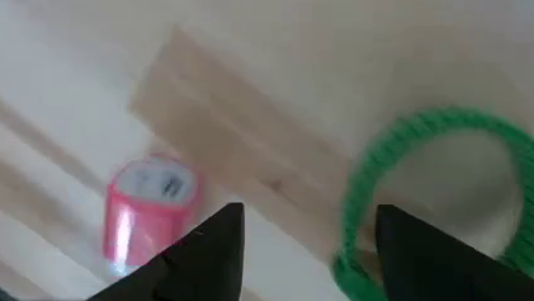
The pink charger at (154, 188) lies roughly 0.06 m from the fingertips.
